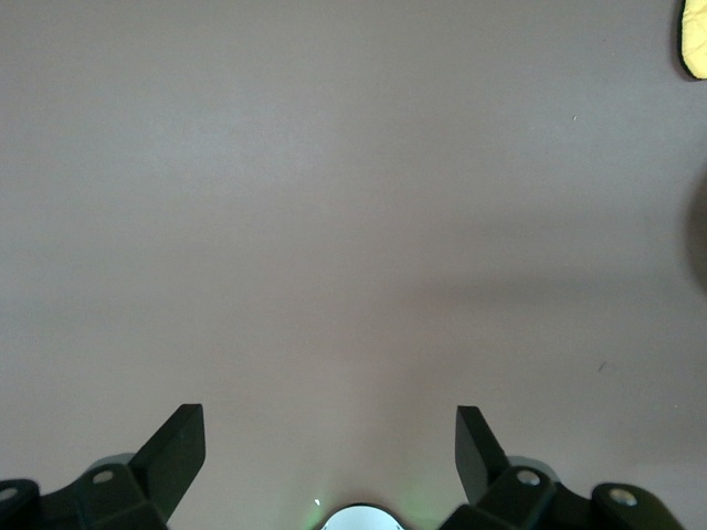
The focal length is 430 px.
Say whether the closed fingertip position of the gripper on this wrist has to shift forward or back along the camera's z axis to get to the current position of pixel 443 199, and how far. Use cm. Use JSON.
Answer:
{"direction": "forward", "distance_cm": 45.3}

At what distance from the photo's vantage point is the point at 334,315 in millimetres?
661

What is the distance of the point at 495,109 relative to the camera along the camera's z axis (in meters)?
0.589

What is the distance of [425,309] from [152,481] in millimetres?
563

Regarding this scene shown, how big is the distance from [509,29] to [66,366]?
2.768 ft

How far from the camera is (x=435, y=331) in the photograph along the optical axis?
662mm

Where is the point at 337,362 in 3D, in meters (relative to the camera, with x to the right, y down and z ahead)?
(-0.031, 0.147, 0.678)

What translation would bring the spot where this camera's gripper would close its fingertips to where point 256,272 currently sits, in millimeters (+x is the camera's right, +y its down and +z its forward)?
(-142, -59, 487)

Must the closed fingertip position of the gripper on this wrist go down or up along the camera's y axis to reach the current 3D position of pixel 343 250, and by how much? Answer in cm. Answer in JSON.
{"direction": "up", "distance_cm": 9.2}

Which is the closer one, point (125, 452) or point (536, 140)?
point (536, 140)

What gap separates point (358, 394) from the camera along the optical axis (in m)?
0.689

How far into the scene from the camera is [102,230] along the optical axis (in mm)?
647

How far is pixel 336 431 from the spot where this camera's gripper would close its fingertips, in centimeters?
57.8

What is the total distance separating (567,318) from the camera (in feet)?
2.134

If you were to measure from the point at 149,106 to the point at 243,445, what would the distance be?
1.805 ft

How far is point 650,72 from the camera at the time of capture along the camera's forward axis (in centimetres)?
57.3

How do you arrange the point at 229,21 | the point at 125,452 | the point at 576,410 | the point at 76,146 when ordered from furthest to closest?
1. the point at 125,452
2. the point at 576,410
3. the point at 76,146
4. the point at 229,21

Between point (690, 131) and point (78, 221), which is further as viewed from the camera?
point (78, 221)

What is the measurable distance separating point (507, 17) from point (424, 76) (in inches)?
5.16

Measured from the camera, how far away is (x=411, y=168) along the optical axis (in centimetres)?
60.9

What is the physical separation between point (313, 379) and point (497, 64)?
535 mm

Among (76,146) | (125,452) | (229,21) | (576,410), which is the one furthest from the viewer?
(125,452)

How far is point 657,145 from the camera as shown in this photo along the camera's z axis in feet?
1.944

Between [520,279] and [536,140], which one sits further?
[520,279]

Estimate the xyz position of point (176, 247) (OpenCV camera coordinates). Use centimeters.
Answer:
(-27.5, -3.3, 64.8)

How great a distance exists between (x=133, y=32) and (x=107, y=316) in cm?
42.1

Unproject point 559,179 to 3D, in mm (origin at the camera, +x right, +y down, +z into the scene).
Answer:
(289, -129, 607)
